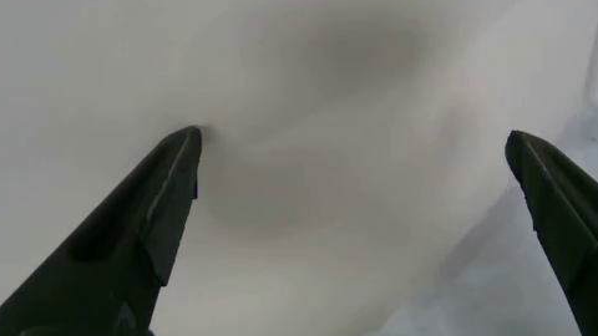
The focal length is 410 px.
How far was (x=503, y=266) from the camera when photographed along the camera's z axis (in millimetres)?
574

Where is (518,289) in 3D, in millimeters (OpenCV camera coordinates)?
(309, 171, 560)

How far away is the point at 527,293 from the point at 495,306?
0.161 ft

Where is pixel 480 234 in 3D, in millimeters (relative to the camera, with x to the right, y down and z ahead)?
(269, 99, 594)

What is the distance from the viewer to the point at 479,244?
594 millimetres

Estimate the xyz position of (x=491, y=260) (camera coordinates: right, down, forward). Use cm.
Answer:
(28.1, 13.6, 58.4)

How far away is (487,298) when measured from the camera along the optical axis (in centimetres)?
58.1

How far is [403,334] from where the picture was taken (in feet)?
2.101

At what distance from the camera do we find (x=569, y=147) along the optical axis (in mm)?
549

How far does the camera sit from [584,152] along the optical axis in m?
0.535

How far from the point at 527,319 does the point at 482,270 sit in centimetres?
8.3

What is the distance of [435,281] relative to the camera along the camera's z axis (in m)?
0.625

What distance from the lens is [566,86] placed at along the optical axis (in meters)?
0.372

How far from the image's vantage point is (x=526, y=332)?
54.9 cm
